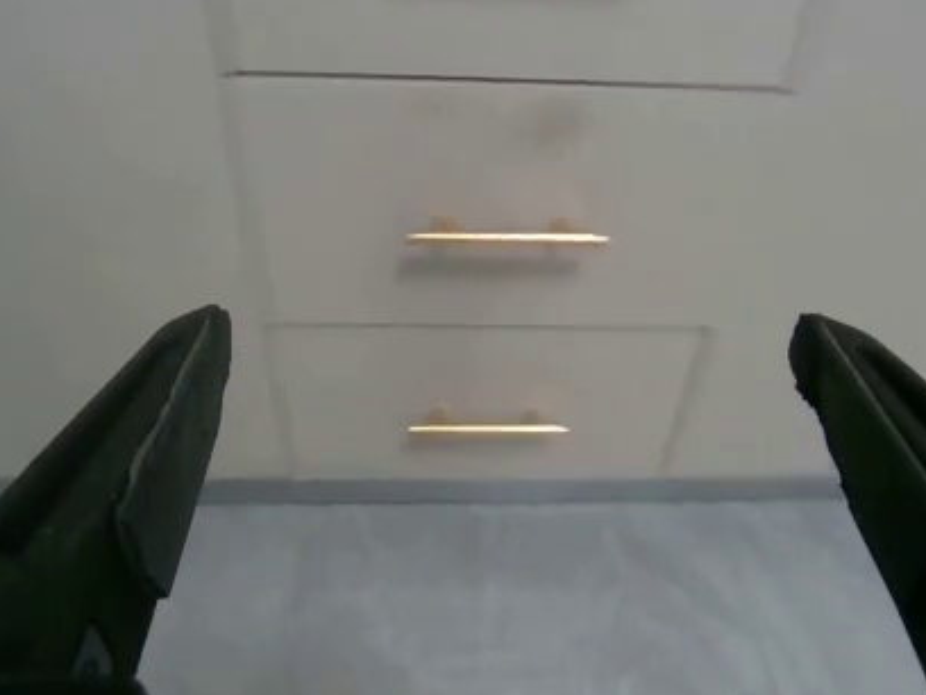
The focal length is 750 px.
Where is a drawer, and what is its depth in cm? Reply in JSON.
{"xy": [366, 375], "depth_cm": 72.1}
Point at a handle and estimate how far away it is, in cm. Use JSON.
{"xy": [563, 237], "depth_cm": 60.5}
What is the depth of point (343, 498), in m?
0.856
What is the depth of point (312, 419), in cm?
75.9
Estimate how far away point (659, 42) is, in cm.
51.0
